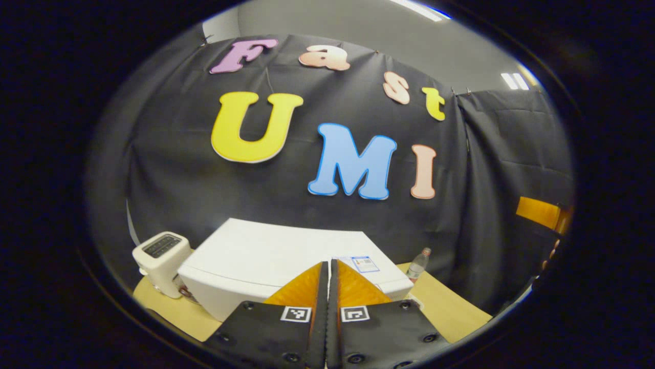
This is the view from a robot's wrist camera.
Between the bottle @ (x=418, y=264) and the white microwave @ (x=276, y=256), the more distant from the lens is the bottle.
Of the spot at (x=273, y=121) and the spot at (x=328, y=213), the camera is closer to the spot at (x=273, y=121).
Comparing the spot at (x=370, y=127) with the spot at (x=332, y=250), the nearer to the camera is the spot at (x=332, y=250).
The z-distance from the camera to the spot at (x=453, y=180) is 760 mm.
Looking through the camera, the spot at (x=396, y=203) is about 701 mm away.
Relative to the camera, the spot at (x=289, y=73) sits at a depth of 517 mm.
